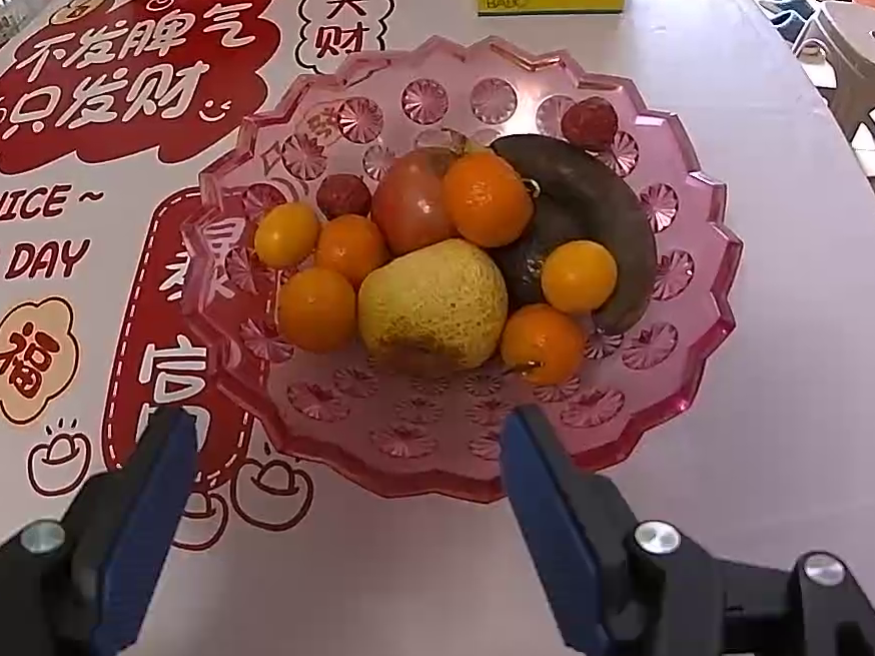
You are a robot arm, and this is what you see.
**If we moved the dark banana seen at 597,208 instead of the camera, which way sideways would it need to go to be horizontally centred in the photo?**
left

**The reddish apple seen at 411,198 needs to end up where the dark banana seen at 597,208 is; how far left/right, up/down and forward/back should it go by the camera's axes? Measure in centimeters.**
right 9.3, down 0.5 and back 2.0

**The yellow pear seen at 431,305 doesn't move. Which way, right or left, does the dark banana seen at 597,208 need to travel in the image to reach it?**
left

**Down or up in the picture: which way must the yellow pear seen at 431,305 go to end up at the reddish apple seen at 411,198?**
up

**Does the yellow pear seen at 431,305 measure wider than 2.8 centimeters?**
yes

